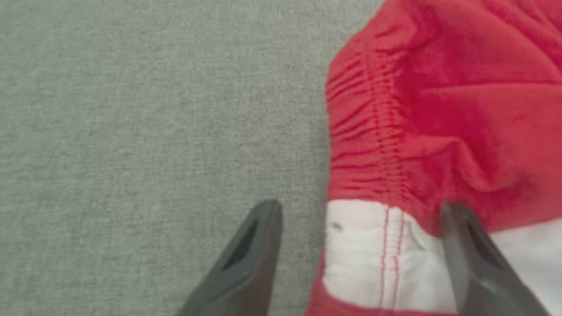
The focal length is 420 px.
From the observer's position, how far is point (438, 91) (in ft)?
0.37

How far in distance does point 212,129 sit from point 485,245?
0.10 meters

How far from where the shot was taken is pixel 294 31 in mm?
190

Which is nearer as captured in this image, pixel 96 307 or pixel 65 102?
pixel 96 307

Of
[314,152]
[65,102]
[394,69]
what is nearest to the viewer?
[394,69]

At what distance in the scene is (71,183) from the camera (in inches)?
5.85

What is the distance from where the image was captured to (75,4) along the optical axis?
21.8 cm

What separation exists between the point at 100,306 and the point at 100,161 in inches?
2.07

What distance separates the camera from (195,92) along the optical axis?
0.557 ft

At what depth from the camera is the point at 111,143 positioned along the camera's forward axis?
0.16m

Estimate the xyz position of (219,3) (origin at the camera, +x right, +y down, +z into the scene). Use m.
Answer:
(-0.028, -0.072, 0.209)

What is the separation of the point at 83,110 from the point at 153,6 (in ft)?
0.23

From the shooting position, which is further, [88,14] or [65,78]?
[88,14]

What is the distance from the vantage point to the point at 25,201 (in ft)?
0.48

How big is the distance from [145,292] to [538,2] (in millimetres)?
144

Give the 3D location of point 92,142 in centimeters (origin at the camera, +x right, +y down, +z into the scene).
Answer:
(-6.6, -0.5, 15.9)

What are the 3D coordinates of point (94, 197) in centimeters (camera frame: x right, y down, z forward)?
(-6.0, 1.3, 14.4)

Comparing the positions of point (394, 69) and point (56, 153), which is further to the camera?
point (56, 153)

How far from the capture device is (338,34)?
18.6cm

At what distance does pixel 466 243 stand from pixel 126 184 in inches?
4.36

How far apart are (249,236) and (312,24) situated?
12.7cm

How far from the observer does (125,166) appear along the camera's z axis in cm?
15.1

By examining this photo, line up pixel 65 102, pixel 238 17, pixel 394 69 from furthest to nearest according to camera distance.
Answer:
pixel 238 17 > pixel 65 102 > pixel 394 69
